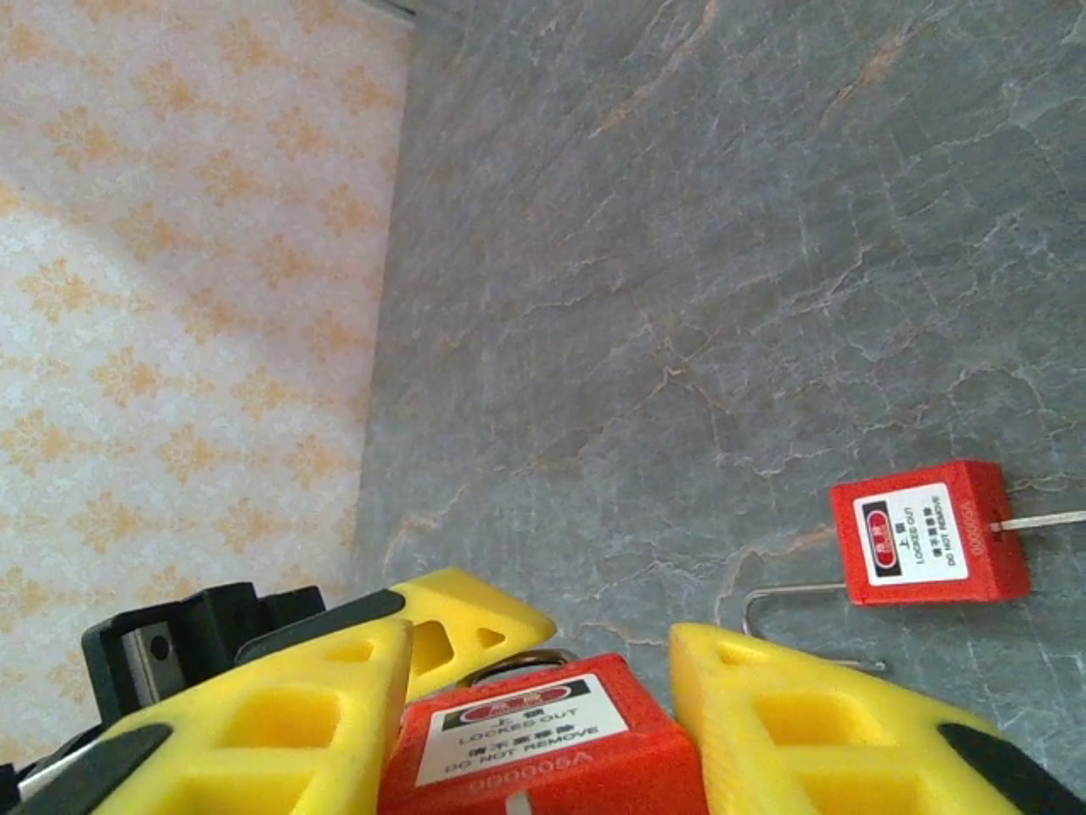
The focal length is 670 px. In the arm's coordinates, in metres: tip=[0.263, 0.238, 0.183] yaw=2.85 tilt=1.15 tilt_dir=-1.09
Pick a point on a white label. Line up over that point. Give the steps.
White label: pixel (530, 722)
Spot straight below the gripper: (1064, 615)
Offset right in the picture ≈ -0.002 m
Offset up in the picture ≈ -0.009 m
Picture right, in the arm's axes = (cos(yaw), sin(yaw)) = (cos(2.85), sin(2.85)) = (-0.958, 0.287)
Picture up, in the arm's axes = (-sin(yaw), cos(yaw)) = (-0.287, -0.958)
Move = offset right × picture right + offset up × picture up = -0.002 × (-0.958, 0.287) + (-0.009) × (-0.287, -0.958) = (0.004, 0.008) m
Goal = tip + move = (0.263, 0.238) + (0.004, 0.008) = (0.267, 0.246) m
Length of the move = √(0.004² + 0.008²) = 0.009 m
Already lined up (within 0.02 m)? 0.009 < 0.02, so yes
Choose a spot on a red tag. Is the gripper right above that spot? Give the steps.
Red tag: pixel (918, 539)
Spot straight below the gripper: (1064, 615)
Offset right in the picture ≈ -0.025 m
Offset up in the picture ≈ 0.022 m
Picture right, in the arm's axes = (cos(yaw), sin(yaw)) = (cos(2.85), sin(2.85)) = (-0.958, 0.287)
Picture up, in the arm's axes = (-sin(yaw), cos(yaw)) = (-0.287, -0.958)
Move = offset right × picture right + offset up × picture up = -0.025 × (-0.958, 0.287) + 0.022 × (-0.287, -0.958) = (0.018, -0.028) m
Goal = tip + move = (0.263, 0.238) + (0.018, -0.028) = (0.281, 0.210) m
Length of the move = √(0.018² + (-0.028)²) = 0.033 m
Lined up (within 0.02 m)? 0.033 ≥ 0.02, so no
